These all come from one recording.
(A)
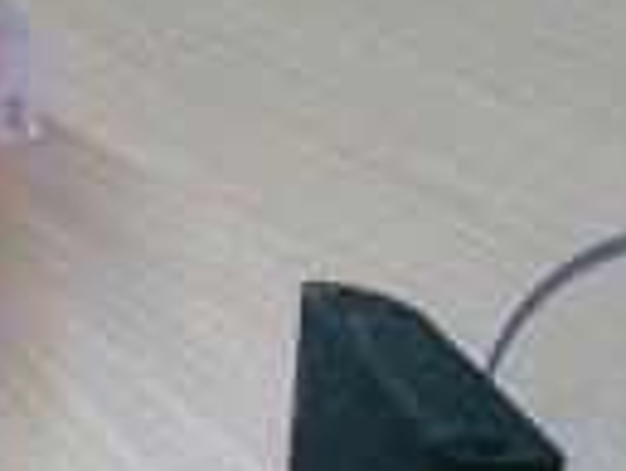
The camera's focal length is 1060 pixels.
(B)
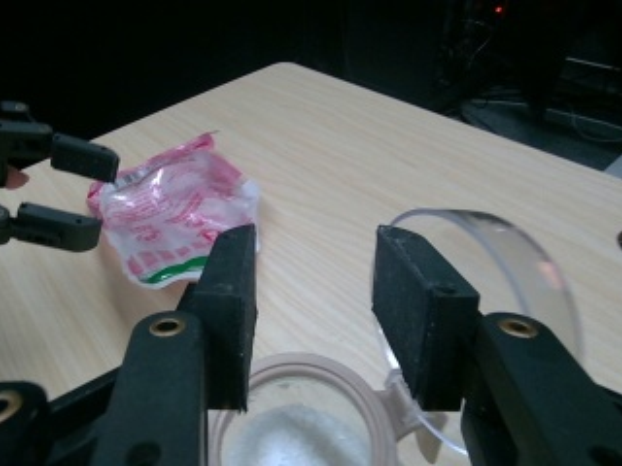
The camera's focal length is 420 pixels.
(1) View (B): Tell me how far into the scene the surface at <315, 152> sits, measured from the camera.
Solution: 488 mm
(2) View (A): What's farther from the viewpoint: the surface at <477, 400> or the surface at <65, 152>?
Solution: The surface at <65, 152>
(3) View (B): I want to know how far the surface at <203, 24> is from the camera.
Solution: 1095 mm
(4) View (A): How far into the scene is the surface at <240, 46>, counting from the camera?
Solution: 464 mm
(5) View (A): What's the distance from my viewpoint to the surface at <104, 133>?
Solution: 412 mm
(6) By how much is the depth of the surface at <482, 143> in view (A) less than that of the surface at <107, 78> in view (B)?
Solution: 492 mm
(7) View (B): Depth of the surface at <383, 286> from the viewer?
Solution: 100 mm
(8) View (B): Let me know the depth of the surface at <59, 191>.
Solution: 452 mm
